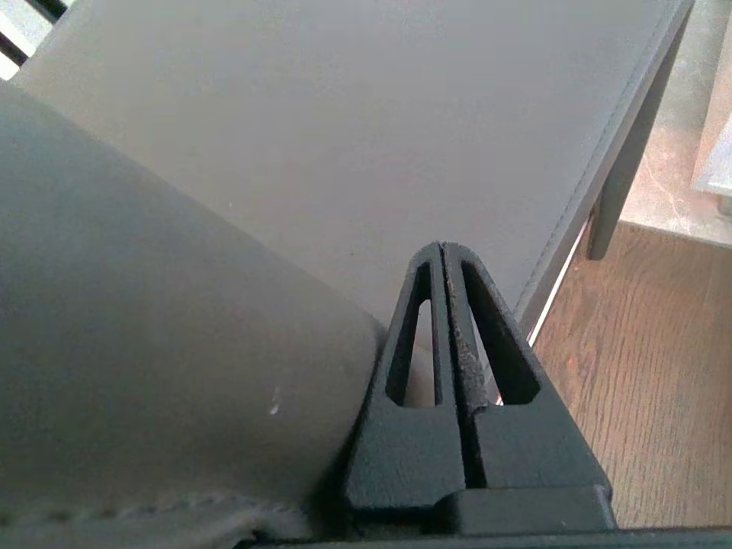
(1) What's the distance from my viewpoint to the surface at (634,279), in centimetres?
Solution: 73.0 cm
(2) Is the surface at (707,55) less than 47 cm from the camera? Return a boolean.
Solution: false
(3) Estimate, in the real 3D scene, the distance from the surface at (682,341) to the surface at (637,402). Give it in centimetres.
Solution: 11.3 cm
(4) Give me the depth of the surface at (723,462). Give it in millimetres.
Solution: 593 mm
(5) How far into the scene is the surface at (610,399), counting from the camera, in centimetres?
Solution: 66.9 cm
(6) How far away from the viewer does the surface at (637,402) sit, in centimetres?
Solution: 65.6 cm
